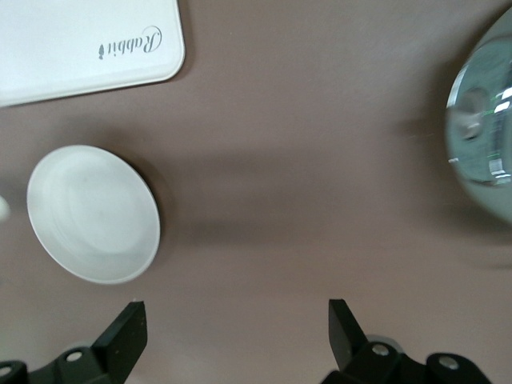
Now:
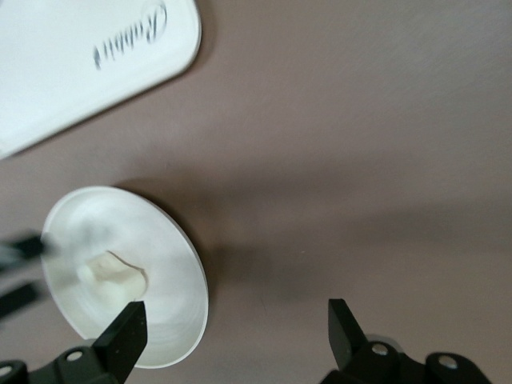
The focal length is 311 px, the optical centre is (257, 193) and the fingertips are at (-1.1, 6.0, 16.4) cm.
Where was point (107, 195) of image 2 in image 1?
[92, 153]
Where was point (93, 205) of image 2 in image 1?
[78, 158]
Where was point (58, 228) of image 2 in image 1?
[44, 173]
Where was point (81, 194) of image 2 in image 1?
[71, 149]
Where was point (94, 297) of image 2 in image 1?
[71, 234]
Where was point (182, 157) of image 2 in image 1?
[155, 136]
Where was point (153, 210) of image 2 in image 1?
[128, 170]
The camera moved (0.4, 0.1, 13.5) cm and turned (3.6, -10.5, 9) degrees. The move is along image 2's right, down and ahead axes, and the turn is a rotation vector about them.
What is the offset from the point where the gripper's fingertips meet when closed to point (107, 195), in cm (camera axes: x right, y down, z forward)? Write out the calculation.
Same point in image 1: (92, 153)
Lens distortion: small
With the camera's turn undone = (92, 153) rotated by (-3.6, 10.5, -9) degrees = (157, 195)
Disparity in x = 157 - 107 = 50 px
Pixels from centre = 157 - 257 = -100 px
Depth = (focal length * move right - pixels from centre * move ahead) / disparity = (311 * 0.4 - (-100) * 13.5) / 50 = (124.4 - (-1350)) / 50 = 1474.4 / 50 = 29.5 cm
Right of the camera = (x - centre x) * depth / focal length = (107 - 257) * 29.5 / 311 = -14.2 cm
Down from the camera = (y - centre y) * depth / focal length = (195 - 193) * 29.5 / 311 = 0.2 cm
Offset = (right, down, depth) - fingertips = (-14.2, 0.2, 29.5) - (-1.1, 6.0, 16.4) = (-13.1, -5.8, 13.1) cm
Between the fingers? no
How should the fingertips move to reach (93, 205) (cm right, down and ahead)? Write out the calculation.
Same point in image 1: (78, 158)
Lens distortion: small
With the camera's turn undone = (78, 158) rotated by (-3.6, 10.5, -9) degrees = (146, 201)
Disparity in x = 146 - 93 = 53 px
Pixels from centre = 146 - 257 = -111 px
Depth = (focal length * move right - pixels from centre * move ahead) / disparity = (311 * 0.4 - (-111) * 13.5) / 53 = (124.4 - (-1498.5)) / 53 = 1622.9 / 53 = 30.6 cm
Right of the camera ~ -16.4 cm
Down from the camera ~ 1.2 cm
Offset = (right, down, depth) - fingertips = (-16.4, 1.2, 30.6) - (-1.1, 6.0, 16.4) = (-15.3, -4.8, 14.2) cm
Between the fingers? no
